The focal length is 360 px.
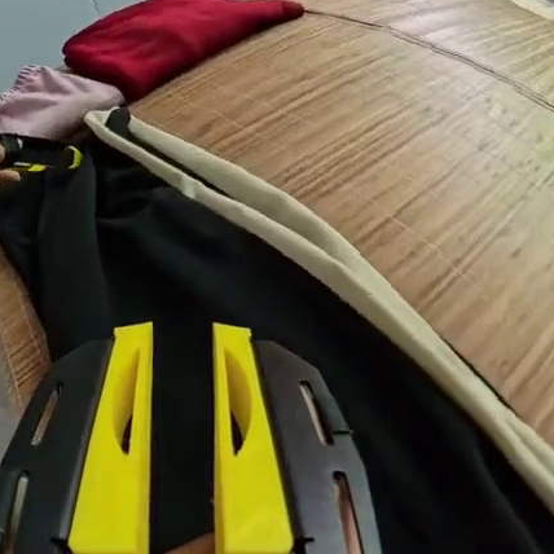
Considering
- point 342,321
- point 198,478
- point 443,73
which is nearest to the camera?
point 198,478

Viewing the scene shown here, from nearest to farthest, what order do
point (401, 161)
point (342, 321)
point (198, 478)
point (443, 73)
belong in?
point (198, 478)
point (342, 321)
point (401, 161)
point (443, 73)

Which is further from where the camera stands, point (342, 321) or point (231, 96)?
point (231, 96)

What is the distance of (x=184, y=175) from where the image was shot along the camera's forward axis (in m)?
0.370

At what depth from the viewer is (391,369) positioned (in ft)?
0.812

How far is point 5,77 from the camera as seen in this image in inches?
39.77

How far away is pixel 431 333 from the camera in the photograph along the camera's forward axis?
0.870 feet

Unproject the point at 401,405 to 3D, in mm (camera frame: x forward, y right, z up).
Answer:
(234, 89, -84)

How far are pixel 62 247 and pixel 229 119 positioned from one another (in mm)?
273

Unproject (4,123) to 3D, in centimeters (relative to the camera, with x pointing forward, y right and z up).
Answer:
(50.9, -47.0, 31.0)

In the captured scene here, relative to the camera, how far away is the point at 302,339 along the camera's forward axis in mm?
265

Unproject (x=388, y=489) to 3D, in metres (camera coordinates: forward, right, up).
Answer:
(0.204, 0.079, -0.131)

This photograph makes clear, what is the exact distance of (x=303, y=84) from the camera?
494 mm

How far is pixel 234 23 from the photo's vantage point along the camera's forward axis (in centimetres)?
59.8

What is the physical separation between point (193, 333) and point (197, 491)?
12.0cm

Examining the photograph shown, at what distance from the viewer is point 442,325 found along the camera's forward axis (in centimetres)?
27.6

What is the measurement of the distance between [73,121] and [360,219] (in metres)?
0.466

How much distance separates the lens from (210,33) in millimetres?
577

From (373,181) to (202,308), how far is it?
0.219 metres

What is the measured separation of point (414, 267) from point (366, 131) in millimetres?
195

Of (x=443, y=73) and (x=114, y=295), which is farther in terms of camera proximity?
(x=443, y=73)

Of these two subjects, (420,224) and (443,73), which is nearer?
(420,224)

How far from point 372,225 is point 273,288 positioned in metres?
0.115
